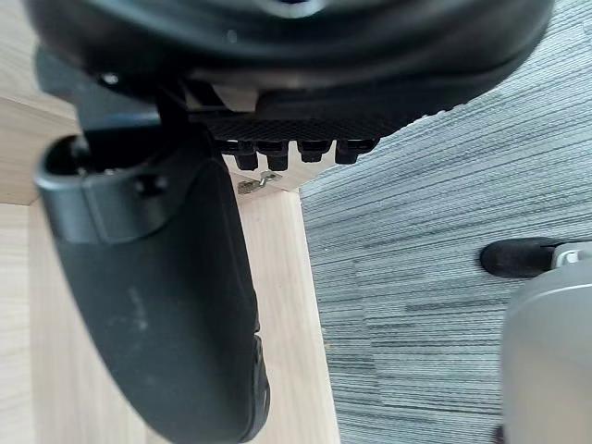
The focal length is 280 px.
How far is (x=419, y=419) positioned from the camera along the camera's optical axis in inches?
22.10

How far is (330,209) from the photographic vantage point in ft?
2.306

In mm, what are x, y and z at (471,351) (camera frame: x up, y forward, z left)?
(-236, 521, -320)

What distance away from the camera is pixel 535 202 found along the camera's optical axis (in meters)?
0.481

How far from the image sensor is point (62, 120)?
12.76 inches

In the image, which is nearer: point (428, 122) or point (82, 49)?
point (82, 49)

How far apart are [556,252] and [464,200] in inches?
6.41

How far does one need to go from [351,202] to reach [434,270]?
236mm

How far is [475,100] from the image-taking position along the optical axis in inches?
21.19

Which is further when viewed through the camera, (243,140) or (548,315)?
(548,315)

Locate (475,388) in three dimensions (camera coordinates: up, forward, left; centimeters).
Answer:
(-30.2, 51.3, -32.5)

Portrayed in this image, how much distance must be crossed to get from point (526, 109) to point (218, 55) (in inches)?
25.13

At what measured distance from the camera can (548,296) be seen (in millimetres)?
177

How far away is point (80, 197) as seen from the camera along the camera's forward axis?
42mm

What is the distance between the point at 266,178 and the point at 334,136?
54.0 centimetres

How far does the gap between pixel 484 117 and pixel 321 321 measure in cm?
56.1

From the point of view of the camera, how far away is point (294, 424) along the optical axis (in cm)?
64.4

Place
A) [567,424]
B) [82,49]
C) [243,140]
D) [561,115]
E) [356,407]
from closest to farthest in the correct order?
[82,49] < [243,140] < [567,424] < [561,115] < [356,407]

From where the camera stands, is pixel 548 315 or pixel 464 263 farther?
pixel 464 263

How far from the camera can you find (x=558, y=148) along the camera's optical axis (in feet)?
1.535

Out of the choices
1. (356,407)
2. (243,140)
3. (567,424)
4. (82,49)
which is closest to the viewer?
(82,49)

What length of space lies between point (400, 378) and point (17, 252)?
748mm

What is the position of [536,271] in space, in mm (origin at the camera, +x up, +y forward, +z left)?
(-77, 457, -390)
